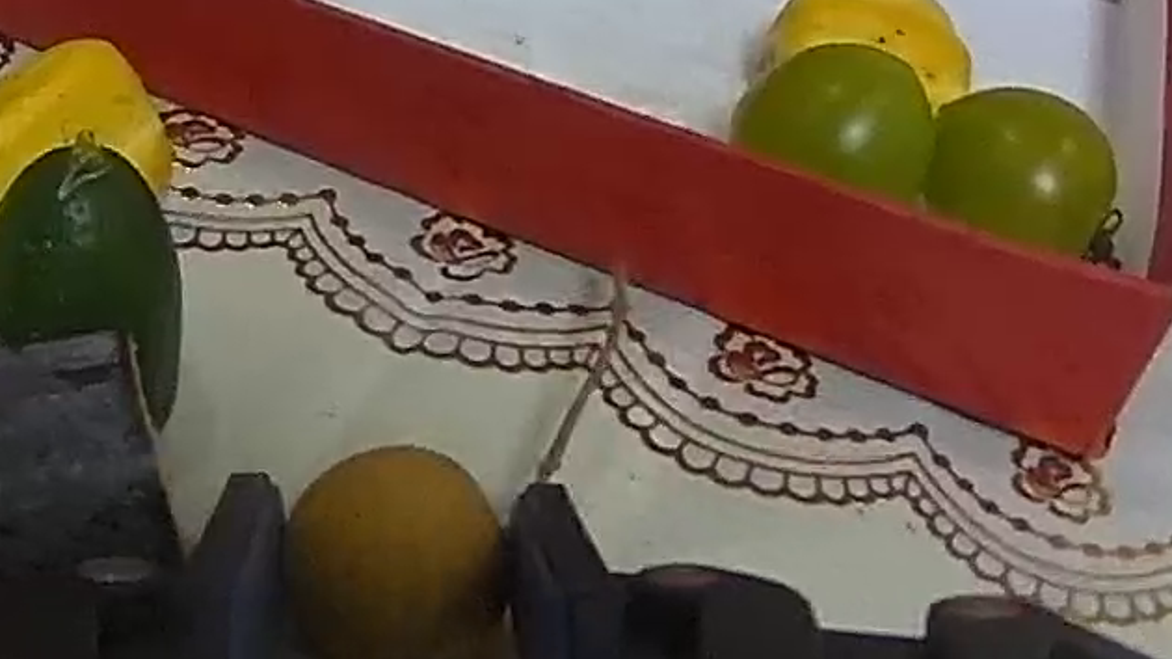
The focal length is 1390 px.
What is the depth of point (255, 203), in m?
0.233
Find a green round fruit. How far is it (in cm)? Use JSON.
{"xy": [1022, 166], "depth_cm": 21.6}
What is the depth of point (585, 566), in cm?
11.2
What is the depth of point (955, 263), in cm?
19.3
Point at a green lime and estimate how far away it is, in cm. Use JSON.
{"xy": [847, 116], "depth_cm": 22.0}
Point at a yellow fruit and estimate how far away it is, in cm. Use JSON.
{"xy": [393, 537], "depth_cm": 13.3}
